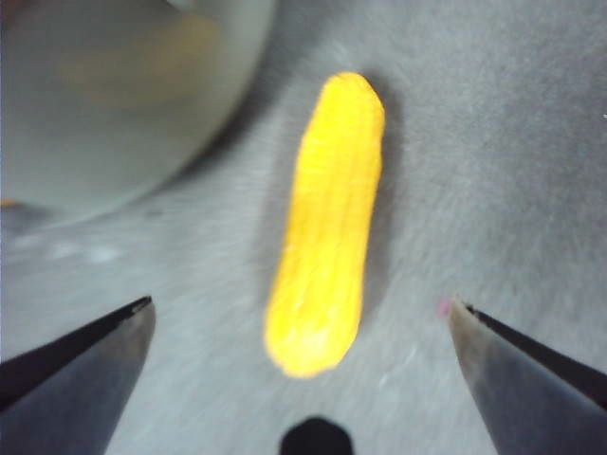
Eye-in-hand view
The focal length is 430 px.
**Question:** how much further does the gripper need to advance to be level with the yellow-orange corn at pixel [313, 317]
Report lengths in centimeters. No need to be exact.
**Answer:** 4 centimeters.

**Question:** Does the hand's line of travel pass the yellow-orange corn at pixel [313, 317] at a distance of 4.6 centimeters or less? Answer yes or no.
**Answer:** Yes.

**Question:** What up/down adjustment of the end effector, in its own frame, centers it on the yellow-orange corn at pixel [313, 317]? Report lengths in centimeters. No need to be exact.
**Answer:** Down 3 centimeters.

